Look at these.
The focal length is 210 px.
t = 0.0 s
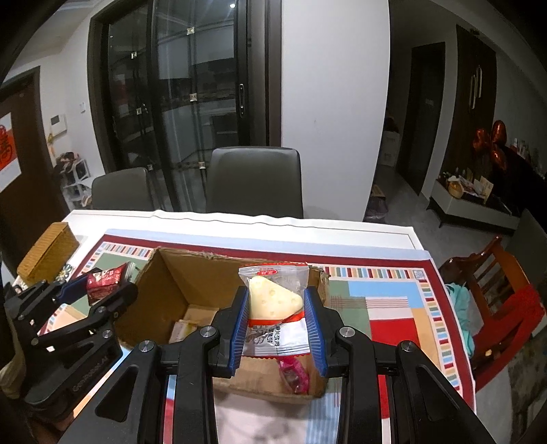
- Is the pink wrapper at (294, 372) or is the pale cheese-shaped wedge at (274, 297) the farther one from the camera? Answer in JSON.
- {"answer": "pink wrapper"}
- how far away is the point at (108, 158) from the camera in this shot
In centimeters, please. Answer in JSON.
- {"answer_cm": 131.7}
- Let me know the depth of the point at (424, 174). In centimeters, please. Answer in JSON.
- {"answer_cm": 207.0}
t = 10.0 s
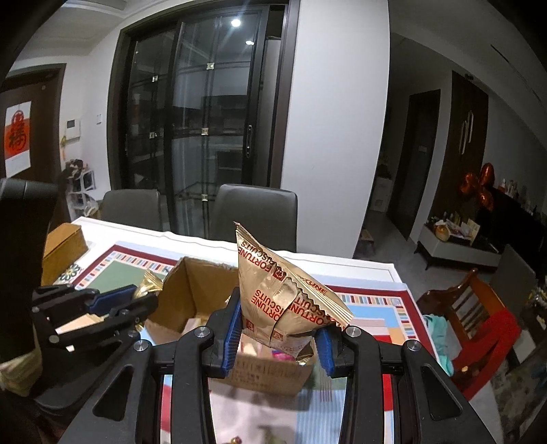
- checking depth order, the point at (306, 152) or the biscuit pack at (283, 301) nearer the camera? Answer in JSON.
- {"answer": "biscuit pack at (283, 301)"}
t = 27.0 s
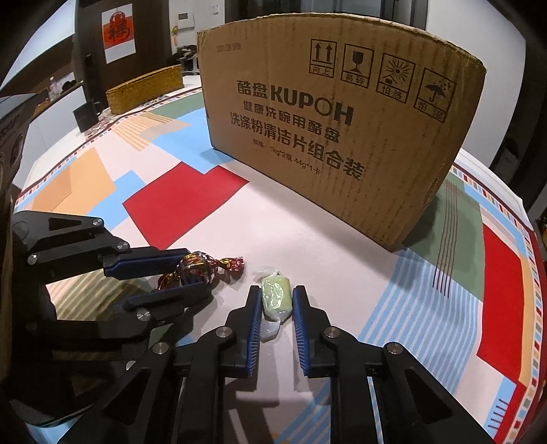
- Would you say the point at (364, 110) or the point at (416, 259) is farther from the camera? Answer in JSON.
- {"answer": "point at (416, 259)"}
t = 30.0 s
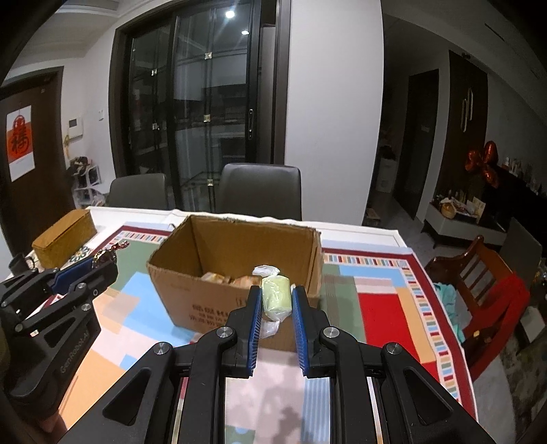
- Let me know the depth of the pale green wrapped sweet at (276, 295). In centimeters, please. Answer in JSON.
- {"answer_cm": 11.8}
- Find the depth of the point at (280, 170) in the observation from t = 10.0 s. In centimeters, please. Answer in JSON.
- {"answer_cm": 126.8}
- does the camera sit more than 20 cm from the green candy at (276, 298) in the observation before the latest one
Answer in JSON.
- {"answer": false}
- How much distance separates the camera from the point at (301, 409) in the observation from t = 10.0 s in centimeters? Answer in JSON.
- {"answer_cm": 25.0}
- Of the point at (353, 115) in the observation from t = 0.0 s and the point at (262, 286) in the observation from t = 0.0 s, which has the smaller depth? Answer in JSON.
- {"answer": "point at (262, 286) in the observation from t = 0.0 s"}
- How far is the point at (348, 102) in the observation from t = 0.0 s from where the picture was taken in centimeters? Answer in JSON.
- {"answer_cm": 92.6}
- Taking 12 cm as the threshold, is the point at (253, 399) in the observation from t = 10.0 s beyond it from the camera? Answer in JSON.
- {"answer": true}
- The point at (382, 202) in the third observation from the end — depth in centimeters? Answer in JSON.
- {"answer_cm": 316.3}
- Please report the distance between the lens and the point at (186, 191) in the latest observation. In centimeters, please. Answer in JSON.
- {"answer_cm": 165.0}
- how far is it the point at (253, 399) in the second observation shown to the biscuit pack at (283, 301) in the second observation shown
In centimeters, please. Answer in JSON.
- {"answer_cm": 29.5}
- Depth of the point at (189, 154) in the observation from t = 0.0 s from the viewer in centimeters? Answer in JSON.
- {"answer_cm": 136.0}
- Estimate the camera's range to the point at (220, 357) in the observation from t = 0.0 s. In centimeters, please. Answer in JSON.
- {"answer_cm": 6.5}
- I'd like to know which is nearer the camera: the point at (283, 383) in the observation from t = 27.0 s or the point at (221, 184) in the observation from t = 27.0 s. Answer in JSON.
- {"answer": "point at (283, 383) in the observation from t = 27.0 s"}
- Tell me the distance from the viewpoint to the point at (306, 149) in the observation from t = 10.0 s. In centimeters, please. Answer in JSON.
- {"answer_cm": 118.1}
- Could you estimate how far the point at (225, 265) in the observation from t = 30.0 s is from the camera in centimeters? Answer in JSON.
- {"answer_cm": 40.5}
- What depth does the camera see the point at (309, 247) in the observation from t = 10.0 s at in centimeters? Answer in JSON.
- {"answer_cm": 149.3}
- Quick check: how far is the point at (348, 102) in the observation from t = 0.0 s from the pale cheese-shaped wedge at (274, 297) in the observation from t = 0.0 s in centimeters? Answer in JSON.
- {"answer_cm": 117.3}
